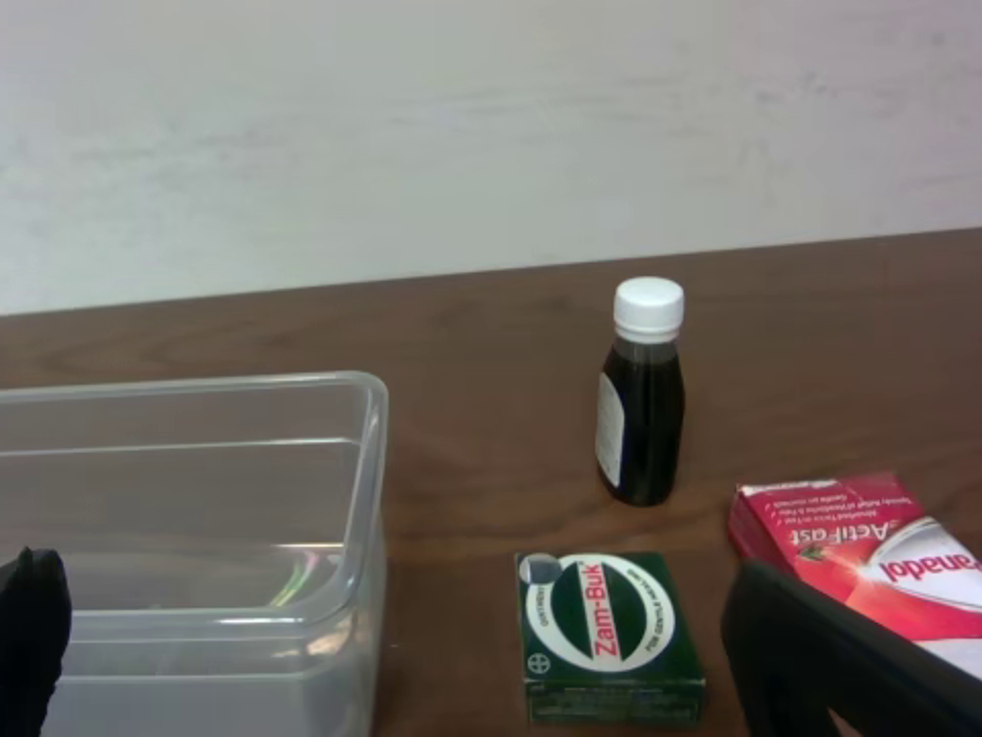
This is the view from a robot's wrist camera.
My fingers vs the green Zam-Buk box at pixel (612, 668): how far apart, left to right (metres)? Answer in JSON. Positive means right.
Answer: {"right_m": 0.078}
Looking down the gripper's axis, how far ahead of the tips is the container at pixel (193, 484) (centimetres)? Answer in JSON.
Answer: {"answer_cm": 20.5}
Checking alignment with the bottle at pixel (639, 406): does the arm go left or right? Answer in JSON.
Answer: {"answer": "right"}
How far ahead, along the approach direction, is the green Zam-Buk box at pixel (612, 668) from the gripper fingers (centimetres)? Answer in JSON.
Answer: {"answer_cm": 10.0}
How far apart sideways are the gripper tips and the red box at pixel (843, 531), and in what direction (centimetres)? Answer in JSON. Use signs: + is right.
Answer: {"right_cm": 18.1}
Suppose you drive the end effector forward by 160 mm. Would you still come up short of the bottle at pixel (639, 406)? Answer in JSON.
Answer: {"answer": true}
